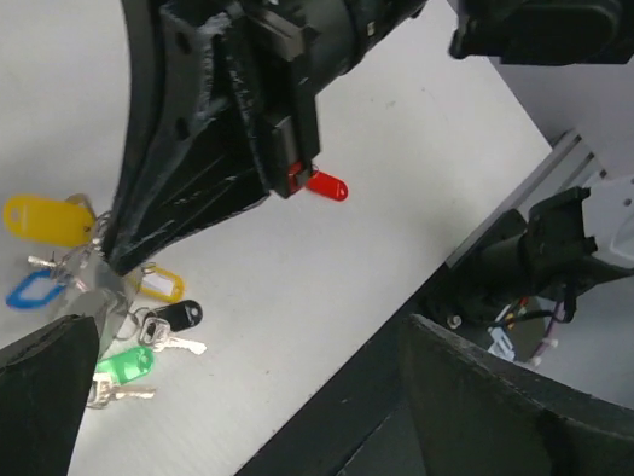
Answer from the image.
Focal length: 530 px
The width of the yellow-tagged key seen at [45, 220] is 2.1 centimetres.
Measured end to end, the yellow-tagged key seen at [45, 220] is approximately 4.4 centimetres.
Of the two, the yellow-tagged key seen at [45, 220] and the green-tagged key seen at [127, 365], the one nearest the camera is the yellow-tagged key.
The estimated depth of the black-tagged key seen at [184, 313] from the camera is 40.6 centimetres.
